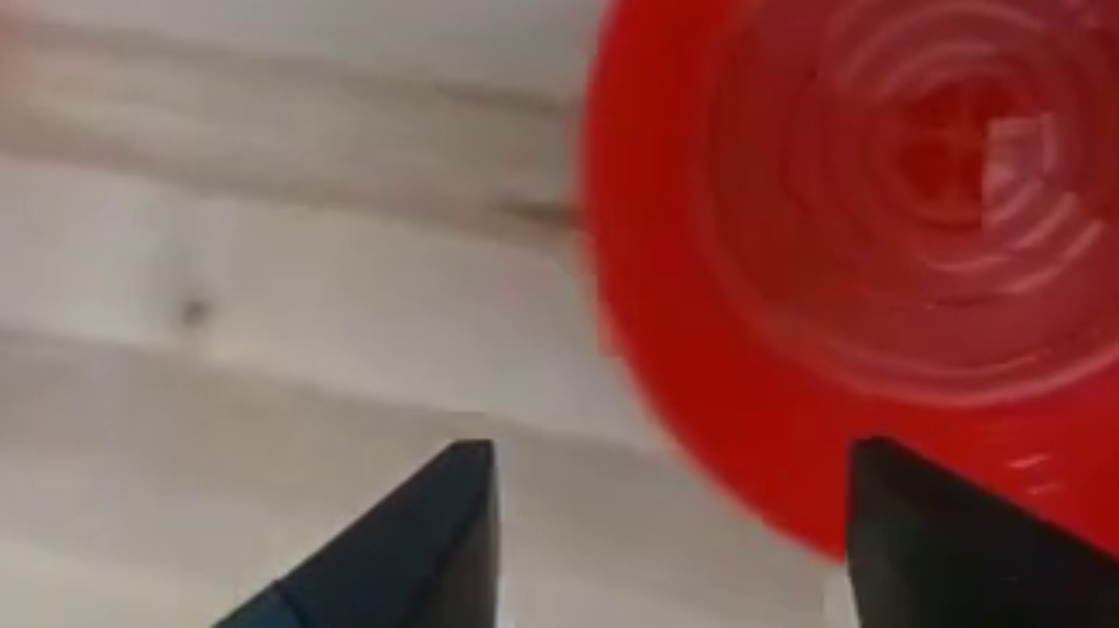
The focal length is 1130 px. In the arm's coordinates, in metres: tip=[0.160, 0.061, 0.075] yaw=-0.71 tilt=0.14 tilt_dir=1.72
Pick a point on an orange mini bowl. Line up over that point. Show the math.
Orange mini bowl: pixel (1058, 138)
Going straight down, the gripper lands at: (707, 300)
Error right in the image ~ 0.057 m
Error up in the image ~ 0.026 m
Image right, in the arm's axes = (cos(yaw), sin(yaw)) = (cos(-0.71), sin(-0.71)) = (0.758, -0.652)
Image up, in the arm's axes = (-sin(yaw), cos(yaw)) = (0.652, 0.758)
Move = error right * image right + error up * image up = 0.057 * (0.758, -0.652) + 0.026 * (0.652, 0.758) = (0.060, -0.017) m
New position = tip + move = (0.160, 0.061) + (0.060, -0.017) = (0.220, 0.044) m
Length of the move = sqrt(0.060**2 + (-0.017)**2) = 0.062 m
Lined up before the move (within 0.02 m)? 0.062 >= 0.02, so no
